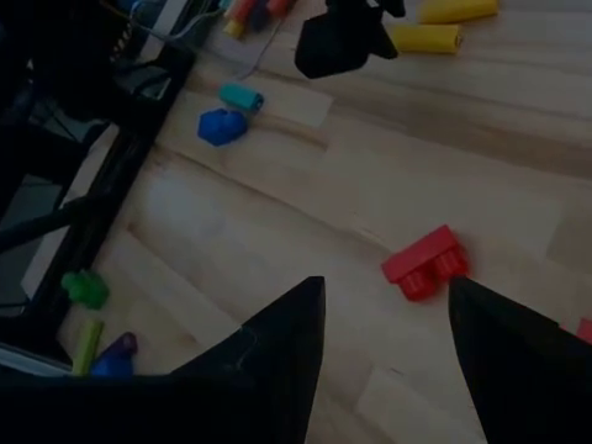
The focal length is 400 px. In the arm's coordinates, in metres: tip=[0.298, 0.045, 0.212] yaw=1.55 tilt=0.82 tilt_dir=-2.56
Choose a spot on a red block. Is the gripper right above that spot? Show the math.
Red block: pixel (432, 260)
Where the gripper would land: (527, 324)
Gap right in the image ≈ -0.060 m
Gap up in the image ≈ 0.049 m
Image right, in the arm's axes = (cos(yaw), sin(yaw)) = (cos(1.55), sin(1.55)) = (0.021, 1.000)
Image up, in the arm's axes = (-sin(yaw), cos(yaw)) = (-1.000, 0.021)
Move = gap right × image right + gap up × image up = -0.060 × (0.021, 1.000) + 0.049 × (-1.000, 0.021) = (-0.050, -0.059) m
New position = tip + move = (0.298, 0.045) + (-0.050, -0.059) = (0.248, -0.014) m
Length of the move = √((-0.050)² + (-0.059)²) = 0.077 m
Lined up (within 0.02 m)? 0.077 ≥ 0.02, so no
